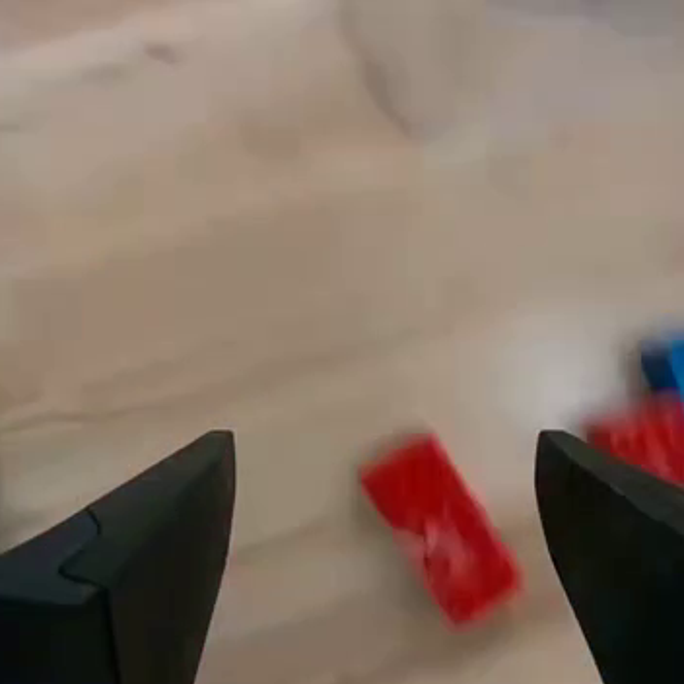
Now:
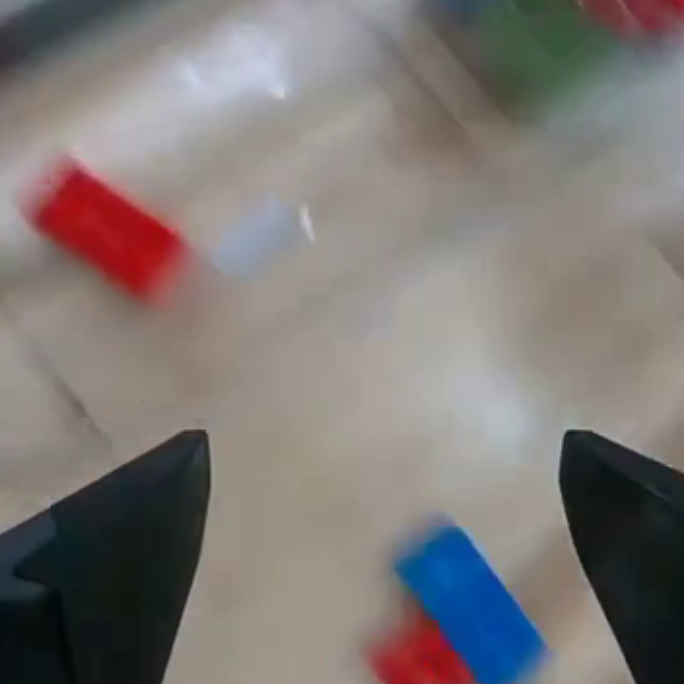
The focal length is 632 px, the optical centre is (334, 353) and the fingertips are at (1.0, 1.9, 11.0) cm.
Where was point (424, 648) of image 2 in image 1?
[656, 431]
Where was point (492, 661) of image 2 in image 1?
out of view
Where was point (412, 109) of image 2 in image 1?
out of view
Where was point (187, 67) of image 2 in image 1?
out of view
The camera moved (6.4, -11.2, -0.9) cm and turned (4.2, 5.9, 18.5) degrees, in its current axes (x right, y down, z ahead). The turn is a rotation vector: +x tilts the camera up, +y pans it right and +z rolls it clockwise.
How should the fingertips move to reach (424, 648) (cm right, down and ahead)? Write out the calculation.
In image 1: (656, 431)
Lens distortion: small
Corrected for the turn = (656, 431) rotated by (-4.2, -5.9, -18.5) degrees = (595, 381)
Shift in y = 381 - 648 = -267 px
Pixels from centre = 381 - 353 = 28 px
Depth = (focal length · move down - pixels from centre · move ahead) / shift = (632 · (-11.2) - 28 · (-0.9)) / (-267) = (-7078.4 - (-25.2)) / (-267) = -7053.2 / (-267) = 26.4 cm
Right of the camera = (x - centre x) · depth / focal length = (424 - 334) · 26.4 / 632 = 3.8 cm
Down from the camera = (y - centre y) · depth / focal length = (648 - 353) · 26.4 / 632 = 12.3 cm
From the fingertips = (right, down, depth) - fingertips = (3.8, 12.3, 26.4) - (1.0, 1.9, 11.0) = (2.8, 10.4, 15.4) cm
Between the fingers? no
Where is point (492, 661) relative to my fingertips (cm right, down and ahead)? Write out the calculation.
In image 1: out of view, so can't triangulate
Estimated depth ≈ 25.8 cm
Right of the camera = (x - centre x) · depth / focal length = (492 - 334) · 25.8 / 632 = 6.5 cm
Down from the camera = (y - centre y) · depth / focal length = (661 - 353) · 25.8 / 632 = 12.6 cm
From the fingertips = (right, down, depth) - fingertips = (6.5, 12.6, 25.8) - (1.0, 1.9, 11.0) = (5.5, 10.7, 14.8) cm
Between the fingers? no
